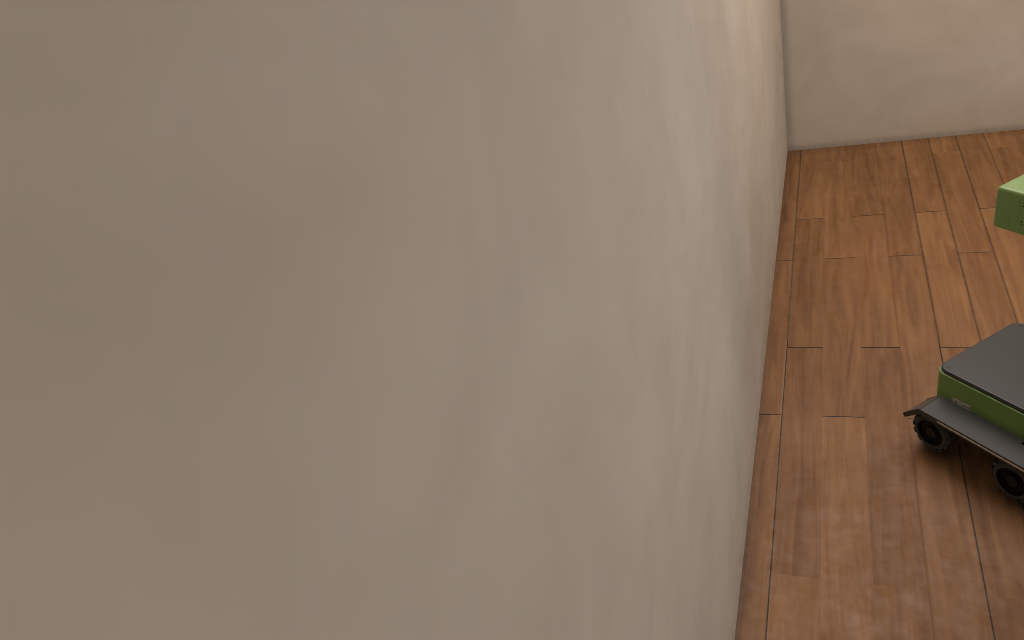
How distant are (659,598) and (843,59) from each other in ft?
11.624

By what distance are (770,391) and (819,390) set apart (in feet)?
0.498

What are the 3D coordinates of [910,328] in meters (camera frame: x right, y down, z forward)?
(1.381, 0.029, 2.710)

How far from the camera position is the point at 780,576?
199.0 cm

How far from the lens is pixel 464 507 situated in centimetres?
54.5

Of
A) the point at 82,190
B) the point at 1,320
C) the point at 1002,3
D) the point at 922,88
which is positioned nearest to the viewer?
the point at 1,320

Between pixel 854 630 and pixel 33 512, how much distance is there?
195.0 cm

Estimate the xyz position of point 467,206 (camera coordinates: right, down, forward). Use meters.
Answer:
(-0.032, -0.081, 0.556)

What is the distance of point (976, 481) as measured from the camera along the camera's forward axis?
210.1cm

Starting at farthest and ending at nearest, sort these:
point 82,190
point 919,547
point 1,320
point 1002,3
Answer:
point 1002,3
point 919,547
point 82,190
point 1,320

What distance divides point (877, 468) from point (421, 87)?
211.5cm

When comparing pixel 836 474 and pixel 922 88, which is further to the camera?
pixel 922 88

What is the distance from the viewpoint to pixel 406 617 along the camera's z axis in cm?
47.0

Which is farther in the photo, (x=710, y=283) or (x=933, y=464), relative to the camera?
(x=933, y=464)

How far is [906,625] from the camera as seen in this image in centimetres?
180.4

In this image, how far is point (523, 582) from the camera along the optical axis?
2.110 feet

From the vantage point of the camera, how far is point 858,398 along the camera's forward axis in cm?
247.5

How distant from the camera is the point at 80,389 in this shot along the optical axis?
0.888 ft

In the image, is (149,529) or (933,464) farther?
(933,464)

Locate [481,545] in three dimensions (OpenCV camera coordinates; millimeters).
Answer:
(-22, 164, 569)

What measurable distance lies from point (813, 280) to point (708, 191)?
66.90 inches

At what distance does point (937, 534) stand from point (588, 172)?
5.531ft

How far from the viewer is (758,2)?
8.959 ft
